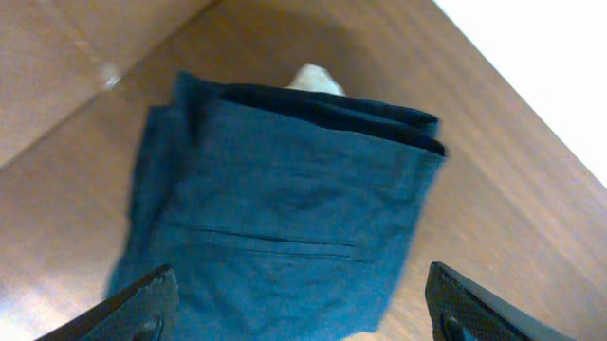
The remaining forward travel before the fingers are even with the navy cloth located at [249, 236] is 14.7 centimeters.
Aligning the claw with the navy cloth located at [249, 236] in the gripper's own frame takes 4.7 centimeters to the left and 9.8 centimeters down.
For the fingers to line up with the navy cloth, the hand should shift 4.7 centimeters to the left.
